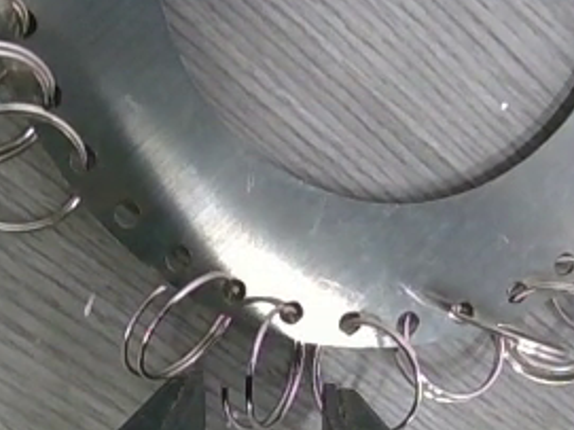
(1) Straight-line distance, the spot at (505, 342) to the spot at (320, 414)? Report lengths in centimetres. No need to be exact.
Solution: 4
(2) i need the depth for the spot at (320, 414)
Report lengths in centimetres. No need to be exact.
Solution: 16
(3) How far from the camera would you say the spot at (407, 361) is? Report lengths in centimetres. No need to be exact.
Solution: 16
